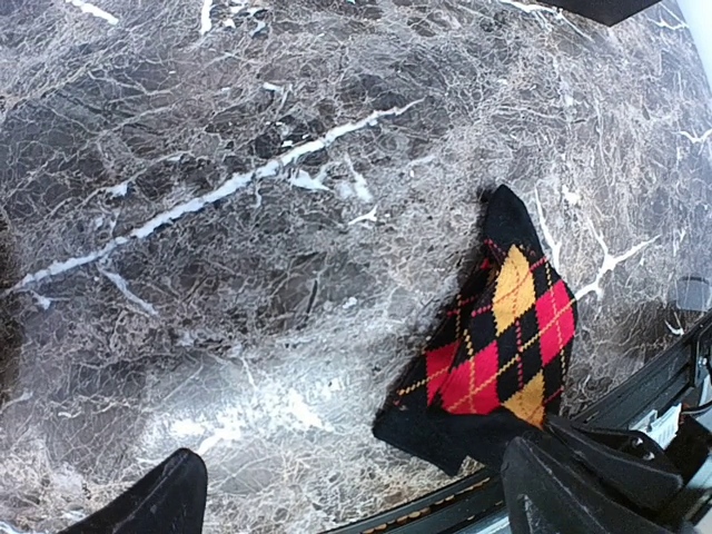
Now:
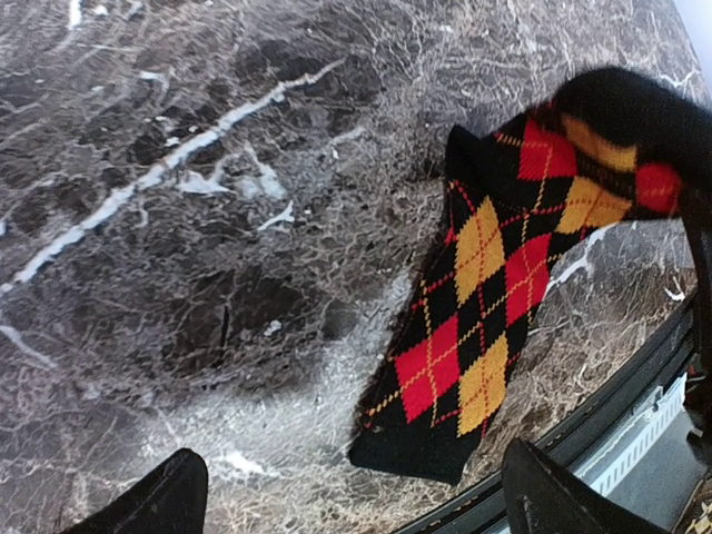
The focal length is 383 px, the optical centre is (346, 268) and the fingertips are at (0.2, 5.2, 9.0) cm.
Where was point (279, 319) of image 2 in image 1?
[356, 297]
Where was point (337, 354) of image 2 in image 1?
[396, 331]
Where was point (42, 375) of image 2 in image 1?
[141, 320]
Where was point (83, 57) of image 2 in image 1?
[214, 60]
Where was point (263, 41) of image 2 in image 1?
[362, 75]
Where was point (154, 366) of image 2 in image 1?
[247, 322]
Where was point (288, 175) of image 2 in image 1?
[375, 184]
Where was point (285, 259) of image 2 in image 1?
[366, 250]
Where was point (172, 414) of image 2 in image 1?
[255, 365]
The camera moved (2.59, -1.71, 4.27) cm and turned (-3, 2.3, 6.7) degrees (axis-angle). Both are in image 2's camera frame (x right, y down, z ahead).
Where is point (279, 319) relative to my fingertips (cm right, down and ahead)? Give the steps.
Match in image 1: (356, 297)
Lens distortion: small
Without the rotation = (356, 297) rotated by (3, -2.3, -6.7) degrees = (343, 276)
Shift in x = 343 − 279 = 64 px
Pixels from centre = 343 − 346 = -3 px
Depth = (focal length × move right − pixels from centre × move ahead) / shift = (383 × 2.59 − (-3) × 4.27) / 64 = (991.97 − (-12.81)) / 64 = 1004.78 / 64 = 15.7 cm
Right of the camera = (x − centre x) × depth / focal length = (279 − 346) × 15.7 / 383 = -2.7 cm
Down from the camera = (y − centre y) × depth / focal length = (319 − 268) × 15.7 / 383 = 2.1 cm
From the fingertips = (right, down, depth) − fingertips = (-2.7, 2.1, 15.7) − (0.2, 5.2, 9.0) = (-2.9, -3.1, 6.7) cm
Would closing now pinch that exact spot? no
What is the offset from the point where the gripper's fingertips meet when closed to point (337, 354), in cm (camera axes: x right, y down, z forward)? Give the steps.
Match in image 1: (396, 331)
Lens distortion: small
Without the rotation = (396, 331) rotated by (3, -2.3, -6.7) degrees = (386, 305)
Shift in x = 386 − 337 = 49 px
Pixels from centre = 386 − 346 = 40 px
Depth = (focal length × move right − pixels from centre × move ahead) / shift = (383 × 2.59 − 40 × 4.27) / 49 = (991.97 − 170.8) / 49 = 821.17 / 49 = 16.8 cm
Right of the camera = (x − centre x) × depth / focal length = (337 − 346) × 16.8 / 383 = -0.4 cm
Down from the camera = (y − centre y) × depth / focal length = (354 − 268) × 16.8 / 383 = 3.8 cm
From the fingertips = (right, down, depth) − fingertips = (-0.4, 3.8, 16.8) − (0.2, 5.2, 9.0) = (-0.6, -1.4, 7.8) cm
Would closing now pinch that exact spot? no
